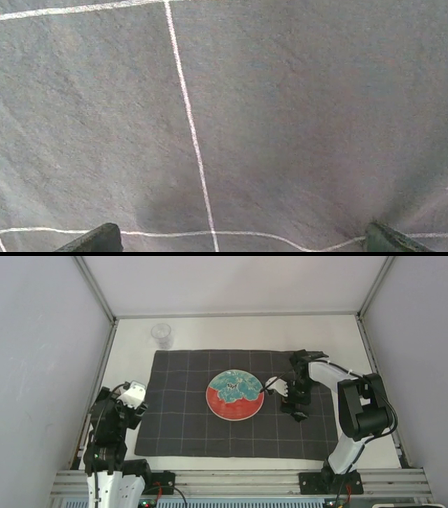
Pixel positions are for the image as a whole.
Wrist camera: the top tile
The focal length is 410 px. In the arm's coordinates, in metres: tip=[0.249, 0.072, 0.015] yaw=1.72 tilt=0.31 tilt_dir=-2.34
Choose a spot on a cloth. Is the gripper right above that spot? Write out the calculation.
Cloth: pixel (254, 91)
Where the gripper would land: (245, 216)
Gap right in the picture ≈ 0.003 m
Gap up in the picture ≈ 0.051 m
Picture right, in the arm's axes = (cos(yaw), sin(yaw)) = (cos(1.72), sin(1.72)) = (-0.149, 0.989)
Picture up, in the arm's axes = (-sin(yaw), cos(yaw)) = (-0.989, -0.149)
Move = gap right · picture right + gap up · picture up = 0.003 · (-0.149, 0.989) + 0.051 · (-0.989, -0.149) = (-0.051, -0.005) m
Target = tip + move = (0.249, 0.072) + (-0.051, -0.005) = (0.198, 0.067) m
Distance to move = √((-0.051)² + (-0.005)²) = 0.051 m
Lined up (within 0.02 m)? 0.051 ≥ 0.02, so no
